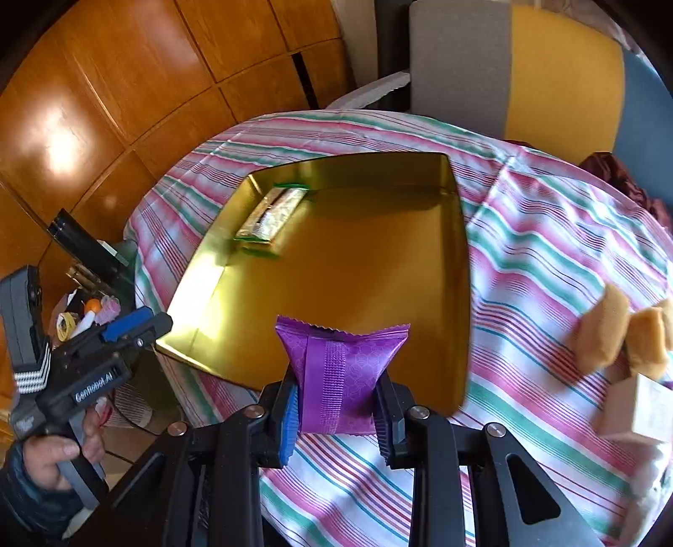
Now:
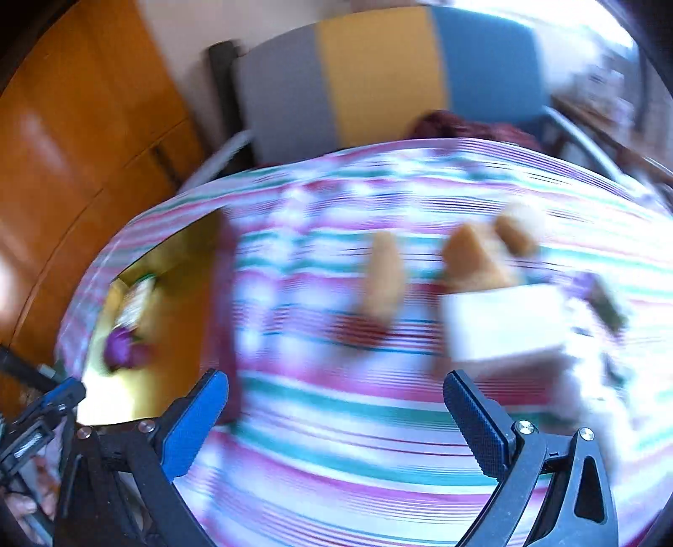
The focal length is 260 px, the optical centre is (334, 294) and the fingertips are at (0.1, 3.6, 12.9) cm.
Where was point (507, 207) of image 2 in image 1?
[664, 303]
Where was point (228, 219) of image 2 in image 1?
[451, 172]
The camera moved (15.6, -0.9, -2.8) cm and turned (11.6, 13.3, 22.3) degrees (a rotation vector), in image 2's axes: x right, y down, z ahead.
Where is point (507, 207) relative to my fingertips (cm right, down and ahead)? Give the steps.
Match in image 1: (664, 303)
Lens distortion: too large to triangulate
Depth by eye ~ 22.3 cm
Right of the camera ~ 18.6 cm
Down from the camera ~ -9.3 cm
From the fingertips = (right, down, depth) - fingertips = (18.6, -9.3, 22.3) - (0.1, 3.6, 12.9) = (18.5, -12.9, 9.4) cm
Between the fingers? no
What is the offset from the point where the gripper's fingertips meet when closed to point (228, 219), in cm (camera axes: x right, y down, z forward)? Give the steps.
Match in image 1: (451, 172)
Lens distortion: too large to triangulate
Depth by eye ~ 30.5 cm
Right of the camera ~ -13.8 cm
Down from the camera ~ -9.6 cm
From the fingertips = (right, down, depth) - fingertips = (-13.8, -9.6, 30.5) - (0.1, 3.6, 12.9) = (-13.9, -13.2, 17.6) cm
Between the fingers? no
